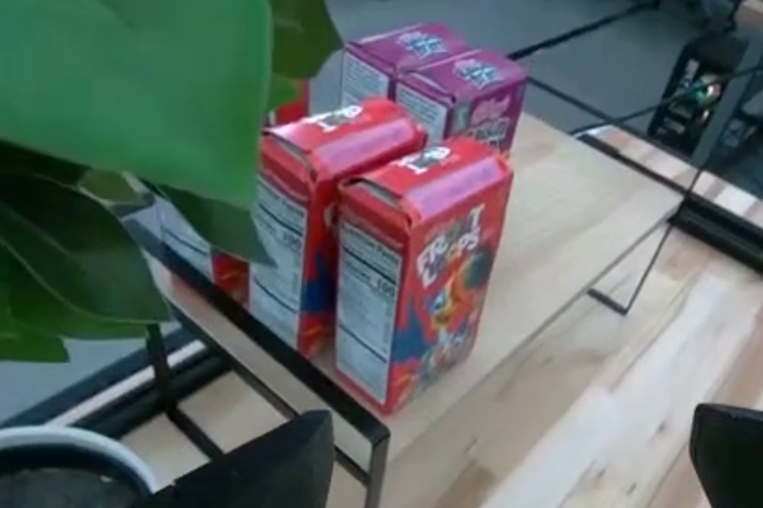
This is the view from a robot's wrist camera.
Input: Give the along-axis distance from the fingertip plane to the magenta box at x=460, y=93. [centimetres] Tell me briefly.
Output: 24.9 cm from the fingertips.
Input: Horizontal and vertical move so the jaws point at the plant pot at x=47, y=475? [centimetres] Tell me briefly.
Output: Jog 20.9 cm to the left and 10.9 cm down.
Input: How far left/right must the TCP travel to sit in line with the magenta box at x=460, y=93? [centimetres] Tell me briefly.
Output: That's 0.8 cm to the left.
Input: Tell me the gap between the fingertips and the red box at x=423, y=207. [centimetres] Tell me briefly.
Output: 14.6 cm.
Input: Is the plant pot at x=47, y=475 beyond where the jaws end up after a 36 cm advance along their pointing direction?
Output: No
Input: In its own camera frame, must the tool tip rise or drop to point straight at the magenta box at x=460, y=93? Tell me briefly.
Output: It has to go up to point at the magenta box at x=460, y=93.
